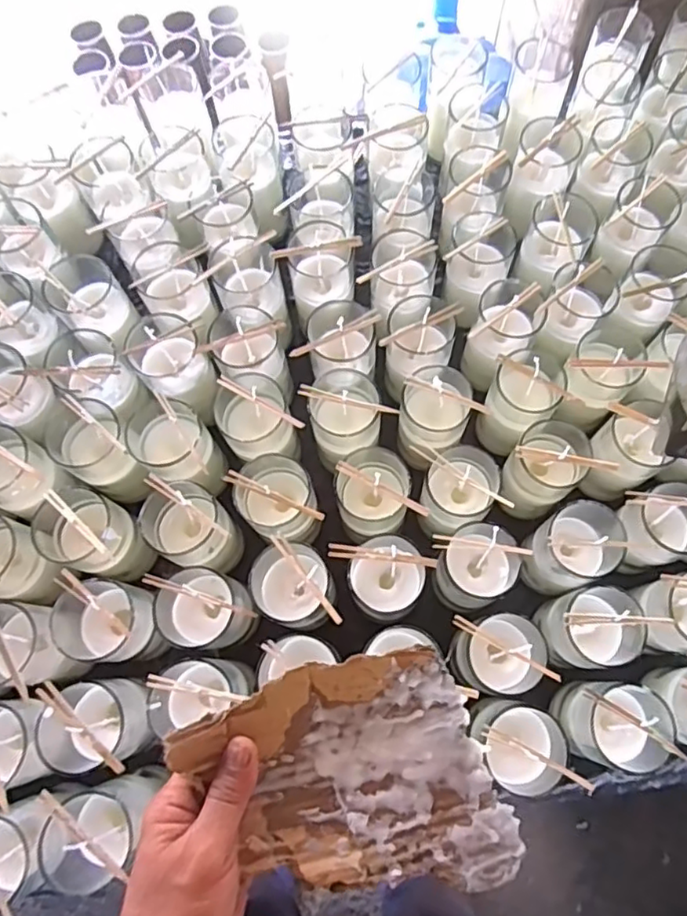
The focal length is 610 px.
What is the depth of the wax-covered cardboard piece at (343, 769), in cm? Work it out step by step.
Edge pixels: (168, 769), (487, 769)
Actual size ≈ 18.2 cm
Size in the image = 487 − 168 = 319 px
Distance from the camera = focal length × actual size ÷ size in the image = 610 × 18.2 ÷ 319 = 34.8 cm
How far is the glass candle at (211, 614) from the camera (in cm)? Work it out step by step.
Edge pixels: (154, 613), (256, 613)
Actual size ≈ 9.1 cm
Size in the image = 256 − 154 = 102 px
Distance from the camera = focal length × actual size ÷ size in the image = 610 × 9.1 ÷ 102 = 54.4 cm
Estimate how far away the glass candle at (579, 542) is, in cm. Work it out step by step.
Edge pixels: (526, 545), (626, 545)
Actual size ≈ 9.3 cm
Size in the image = 626 − 526 = 100 px
Distance from the camera = focal length × actual size ÷ size in the image = 610 × 9.3 ÷ 100 = 56.7 cm
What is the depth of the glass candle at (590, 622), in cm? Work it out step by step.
Edge pixels: (535, 621), (644, 622)
Actual size ≈ 9.8 cm
Size in the image = √((644 − 535)² + (622 − 621)²) = 109 px
Distance from the camera = focal length × actual size ÷ size in the image = 610 × 9.8 ÷ 109 = 54.8 cm
